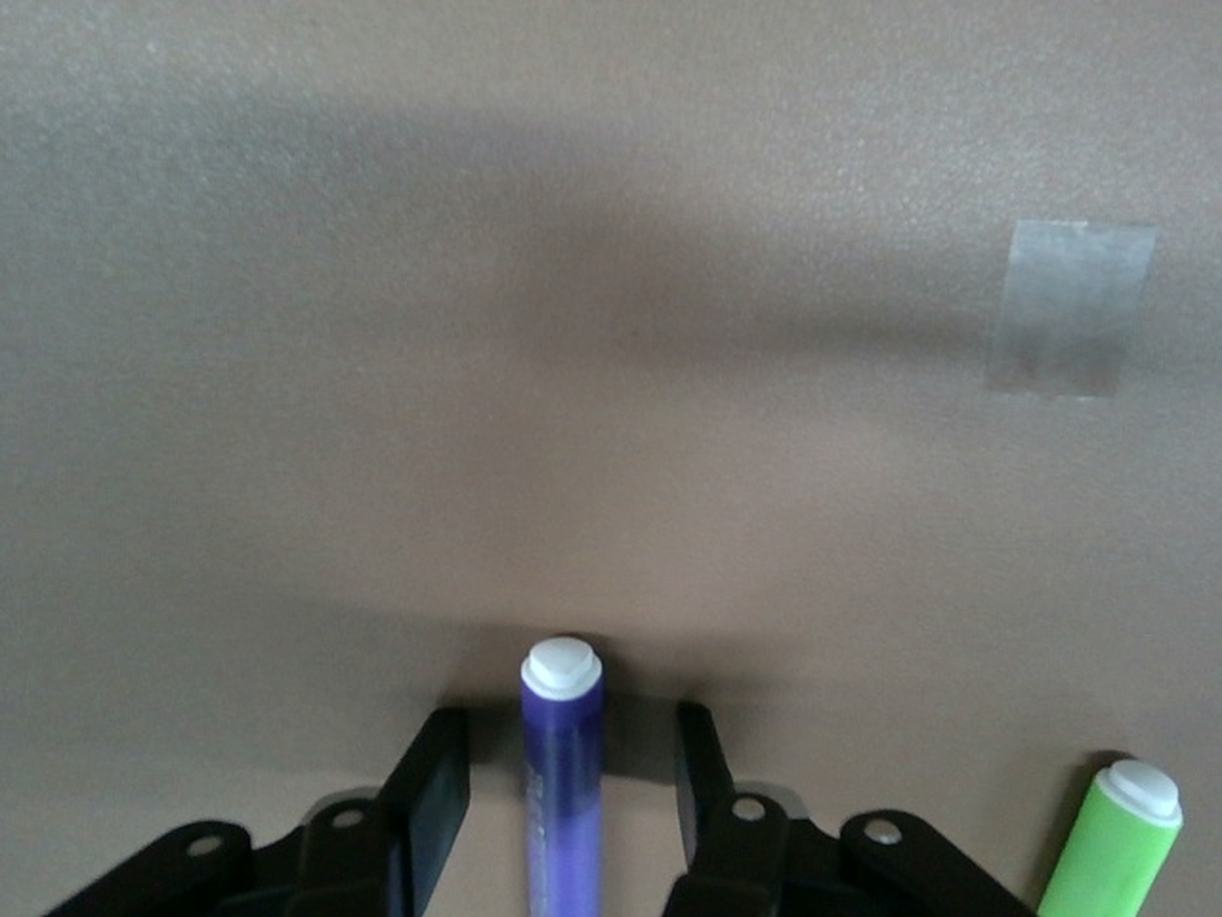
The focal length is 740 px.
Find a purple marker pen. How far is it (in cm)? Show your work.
Position in the image: (562, 669)
Endpoints: (527, 777), (600, 777)
Apparent size = 600 − 527 = 73 px
Real size ≈ 1.4 cm
Depth = focal length × real size ÷ apparent size = 740 × 1.4 ÷ 73 = 14.2 cm
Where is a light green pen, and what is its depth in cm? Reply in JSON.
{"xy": [1131, 820], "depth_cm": 15.1}
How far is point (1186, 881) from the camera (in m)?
0.167
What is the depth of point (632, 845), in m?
0.163
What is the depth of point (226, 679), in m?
0.148
